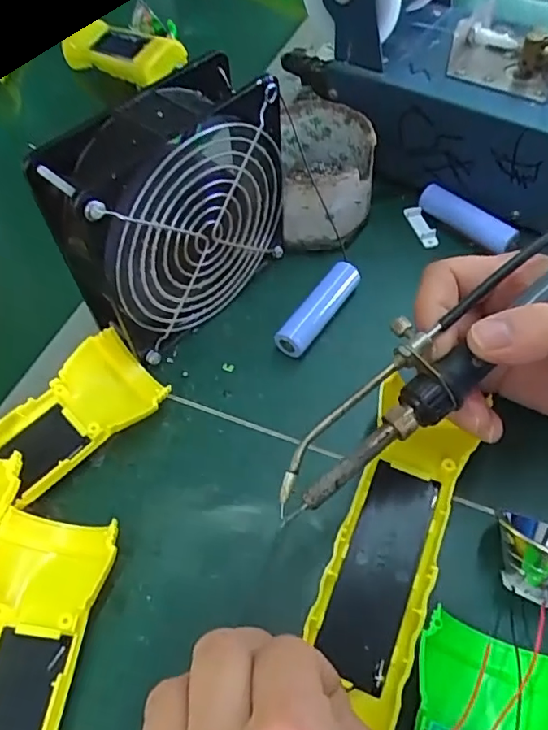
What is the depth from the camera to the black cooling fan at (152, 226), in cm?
28.7
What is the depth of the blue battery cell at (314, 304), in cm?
31.6
